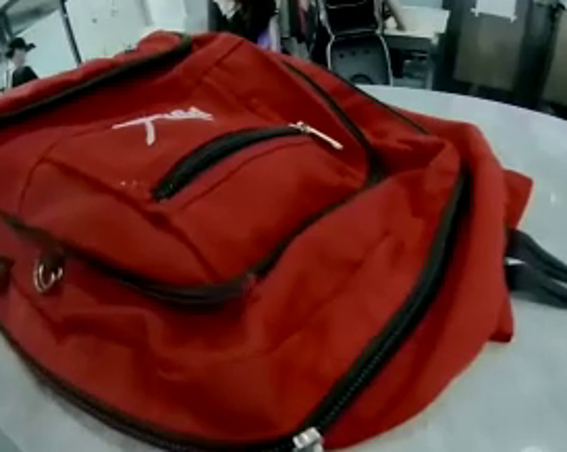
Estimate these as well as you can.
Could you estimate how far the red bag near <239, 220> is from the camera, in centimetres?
I'd estimate 17.9 cm.

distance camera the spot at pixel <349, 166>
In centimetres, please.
Estimated at 25.0 cm.

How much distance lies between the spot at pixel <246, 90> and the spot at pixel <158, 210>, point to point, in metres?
roughly 0.148 m

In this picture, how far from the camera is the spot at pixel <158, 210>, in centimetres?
I'd estimate 17.0 cm.

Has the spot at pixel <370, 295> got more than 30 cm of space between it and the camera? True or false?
false

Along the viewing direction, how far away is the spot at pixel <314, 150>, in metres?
0.237 m.

